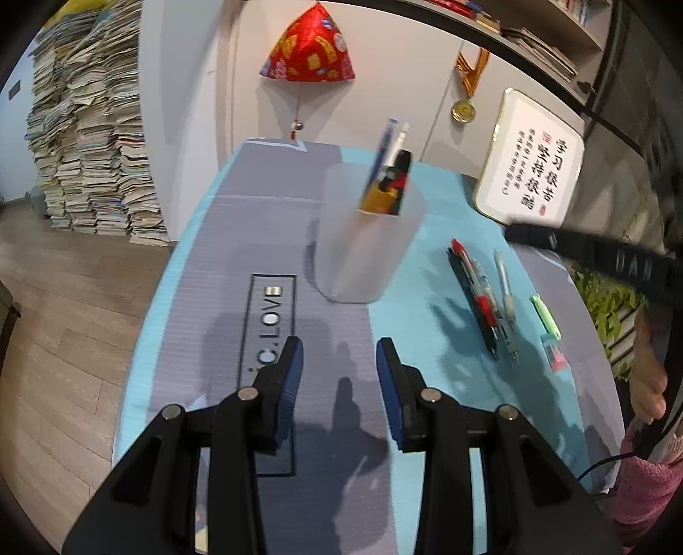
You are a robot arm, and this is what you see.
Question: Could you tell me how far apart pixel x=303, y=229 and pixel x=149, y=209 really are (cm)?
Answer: ~84.2 cm.

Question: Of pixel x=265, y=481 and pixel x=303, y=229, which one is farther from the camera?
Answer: Pixel x=303, y=229.

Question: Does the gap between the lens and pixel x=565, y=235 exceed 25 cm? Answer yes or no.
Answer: No.

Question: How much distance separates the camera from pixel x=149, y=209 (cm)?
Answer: ~74.1 cm.

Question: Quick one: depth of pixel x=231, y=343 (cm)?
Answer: ~17.7 cm.

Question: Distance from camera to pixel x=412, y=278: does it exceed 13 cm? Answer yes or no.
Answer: Yes.

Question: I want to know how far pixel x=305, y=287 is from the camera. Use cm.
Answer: ~22.5 cm.

